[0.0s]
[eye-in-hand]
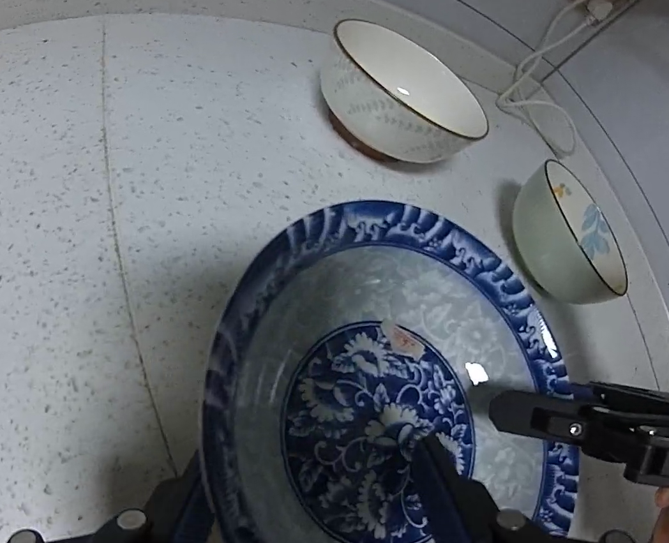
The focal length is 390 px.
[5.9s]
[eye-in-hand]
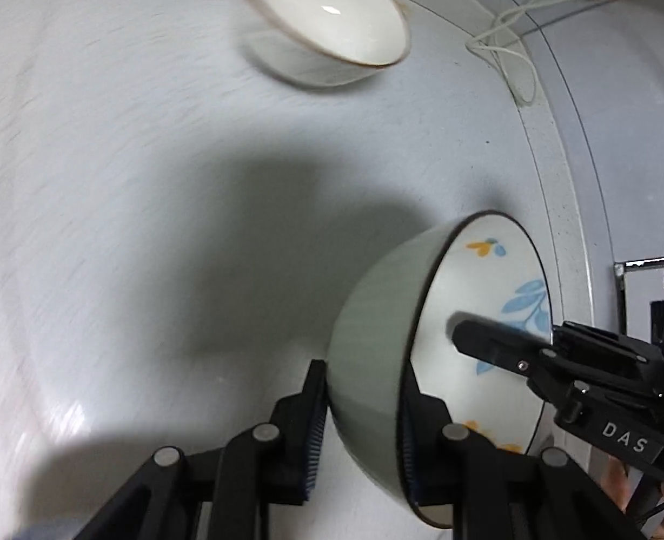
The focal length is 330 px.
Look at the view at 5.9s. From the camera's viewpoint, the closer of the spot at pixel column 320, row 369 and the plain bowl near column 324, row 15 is the spot at pixel column 320, row 369.
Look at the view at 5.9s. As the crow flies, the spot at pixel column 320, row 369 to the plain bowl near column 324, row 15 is 260 mm.
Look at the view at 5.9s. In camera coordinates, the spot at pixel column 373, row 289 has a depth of 109 mm.
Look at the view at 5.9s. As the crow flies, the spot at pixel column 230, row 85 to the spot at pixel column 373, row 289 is 149 mm.
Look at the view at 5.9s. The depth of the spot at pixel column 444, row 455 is 69 mm.
